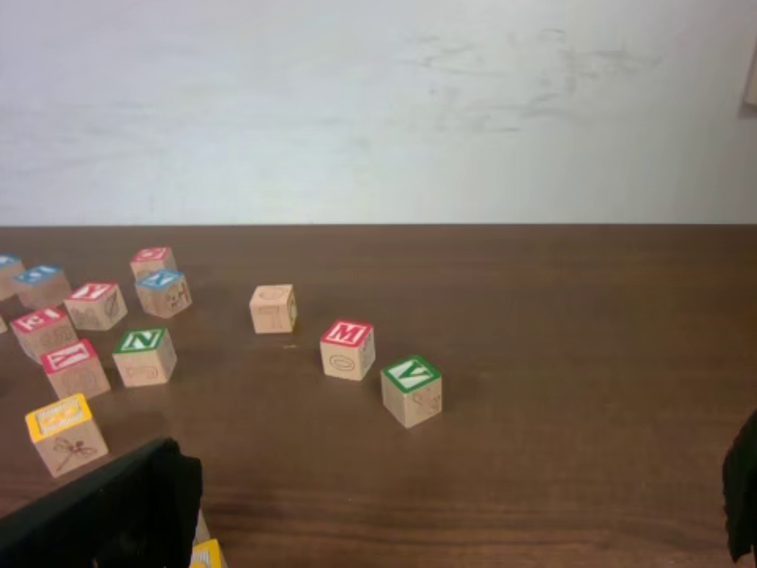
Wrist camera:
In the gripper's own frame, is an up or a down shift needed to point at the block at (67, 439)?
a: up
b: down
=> b
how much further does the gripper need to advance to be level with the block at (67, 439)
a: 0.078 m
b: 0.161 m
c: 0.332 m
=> b
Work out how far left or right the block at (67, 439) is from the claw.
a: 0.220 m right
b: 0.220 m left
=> b
